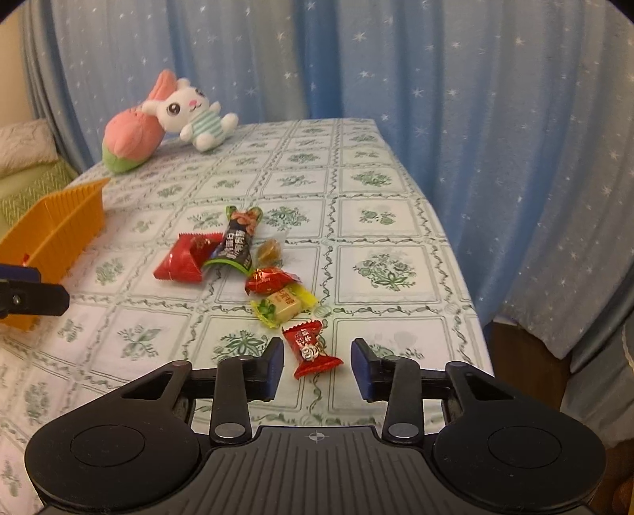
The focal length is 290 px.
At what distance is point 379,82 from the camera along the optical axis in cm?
61.4

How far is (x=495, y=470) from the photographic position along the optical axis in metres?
0.039

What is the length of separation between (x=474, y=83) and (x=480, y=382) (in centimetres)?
74.5

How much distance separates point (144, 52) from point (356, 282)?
1.071 metres

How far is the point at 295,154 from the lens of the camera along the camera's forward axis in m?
0.474

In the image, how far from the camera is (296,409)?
0.170 metres

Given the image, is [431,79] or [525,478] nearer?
[525,478]

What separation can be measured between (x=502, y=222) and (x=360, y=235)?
627 mm

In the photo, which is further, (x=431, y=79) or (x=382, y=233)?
(x=431, y=79)

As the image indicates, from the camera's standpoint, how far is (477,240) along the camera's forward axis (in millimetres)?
793

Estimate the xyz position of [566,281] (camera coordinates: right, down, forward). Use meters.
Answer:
(0.887, 0.028, 0.775)

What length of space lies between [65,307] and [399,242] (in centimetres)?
37.2

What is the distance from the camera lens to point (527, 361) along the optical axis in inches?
36.73

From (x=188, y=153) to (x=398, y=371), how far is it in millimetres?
636

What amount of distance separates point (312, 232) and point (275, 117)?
1.818ft

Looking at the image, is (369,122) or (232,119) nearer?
(232,119)

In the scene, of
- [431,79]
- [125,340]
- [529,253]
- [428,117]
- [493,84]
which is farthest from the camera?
[529,253]

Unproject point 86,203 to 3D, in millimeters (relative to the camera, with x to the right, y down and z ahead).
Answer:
(-313, -97, 305)

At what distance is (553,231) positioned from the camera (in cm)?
73.2

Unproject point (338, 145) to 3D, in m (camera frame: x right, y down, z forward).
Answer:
(0.039, -0.227, 0.489)

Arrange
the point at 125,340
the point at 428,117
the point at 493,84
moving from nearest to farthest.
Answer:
the point at 125,340, the point at 493,84, the point at 428,117

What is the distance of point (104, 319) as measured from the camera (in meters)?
0.233

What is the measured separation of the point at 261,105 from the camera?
0.734 m
